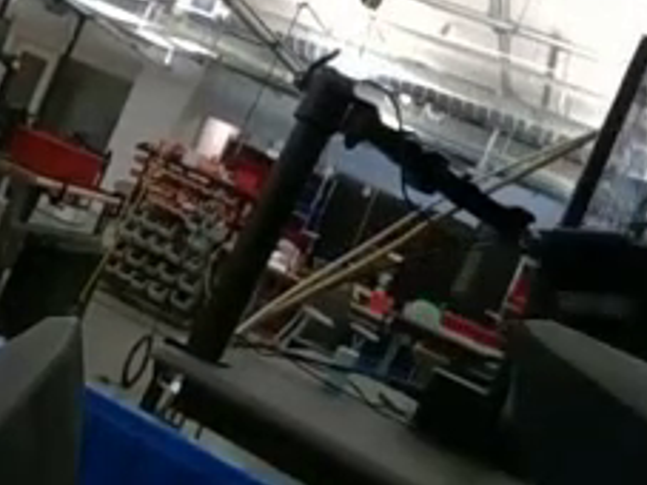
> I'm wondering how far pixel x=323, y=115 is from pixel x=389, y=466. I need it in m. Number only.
0.39
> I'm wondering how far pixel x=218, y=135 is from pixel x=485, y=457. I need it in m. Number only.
3.78
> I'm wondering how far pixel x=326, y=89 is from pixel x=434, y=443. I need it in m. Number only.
0.48
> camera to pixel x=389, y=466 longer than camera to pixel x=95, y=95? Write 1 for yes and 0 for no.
0
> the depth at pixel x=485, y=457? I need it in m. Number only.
1.23
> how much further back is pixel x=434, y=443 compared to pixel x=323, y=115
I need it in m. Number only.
0.17
